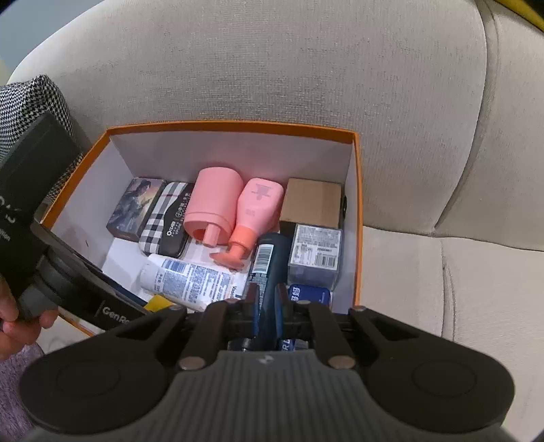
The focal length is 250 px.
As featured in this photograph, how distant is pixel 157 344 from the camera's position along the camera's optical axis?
0.062 metres

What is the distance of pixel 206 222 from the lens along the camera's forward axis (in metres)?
0.239

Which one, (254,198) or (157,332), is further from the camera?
(254,198)

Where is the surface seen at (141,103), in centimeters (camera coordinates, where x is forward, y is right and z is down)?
(22.7, -14.1, -14.2)

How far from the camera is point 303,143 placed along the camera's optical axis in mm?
218

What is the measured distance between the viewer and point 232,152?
0.807 feet

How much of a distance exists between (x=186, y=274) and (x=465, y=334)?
29.8 cm

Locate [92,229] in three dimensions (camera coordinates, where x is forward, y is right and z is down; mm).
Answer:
(257, -217, -4)

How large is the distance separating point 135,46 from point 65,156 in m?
0.187

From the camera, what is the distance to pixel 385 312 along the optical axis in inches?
8.79

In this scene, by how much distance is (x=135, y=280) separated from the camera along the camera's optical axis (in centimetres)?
26.2

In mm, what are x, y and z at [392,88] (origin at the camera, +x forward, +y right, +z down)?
(163, 98, -115)

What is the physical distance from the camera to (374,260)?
26.1cm

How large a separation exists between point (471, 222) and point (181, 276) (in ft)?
1.091

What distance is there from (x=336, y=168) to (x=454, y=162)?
12.1cm

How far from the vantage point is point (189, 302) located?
0.751 feet

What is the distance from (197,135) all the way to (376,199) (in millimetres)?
198

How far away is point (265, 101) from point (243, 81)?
2.7 centimetres

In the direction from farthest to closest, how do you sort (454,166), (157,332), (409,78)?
(454,166)
(409,78)
(157,332)

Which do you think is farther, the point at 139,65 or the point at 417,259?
the point at 417,259

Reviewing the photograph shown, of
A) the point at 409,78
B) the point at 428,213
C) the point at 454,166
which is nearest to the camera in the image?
the point at 409,78

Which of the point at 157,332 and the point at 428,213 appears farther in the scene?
the point at 428,213

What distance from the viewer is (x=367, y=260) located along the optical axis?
262 millimetres
